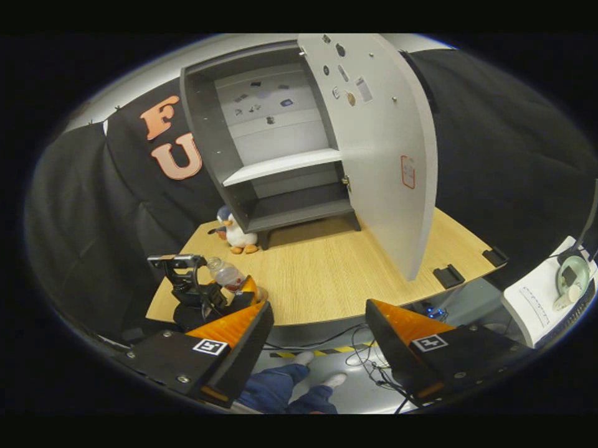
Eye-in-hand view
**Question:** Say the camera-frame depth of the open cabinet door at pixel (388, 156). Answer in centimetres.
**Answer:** I'd say 27 cm.

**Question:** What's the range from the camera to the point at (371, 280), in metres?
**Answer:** It's 0.49 m away.

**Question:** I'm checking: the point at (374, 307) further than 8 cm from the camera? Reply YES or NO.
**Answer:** YES

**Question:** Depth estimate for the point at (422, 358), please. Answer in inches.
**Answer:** Roughly 2 in from the viewpoint.

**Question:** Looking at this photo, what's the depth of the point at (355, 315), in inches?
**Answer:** It's 16 in away.

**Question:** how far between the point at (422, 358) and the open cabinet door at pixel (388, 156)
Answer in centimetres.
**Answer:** 30 cm

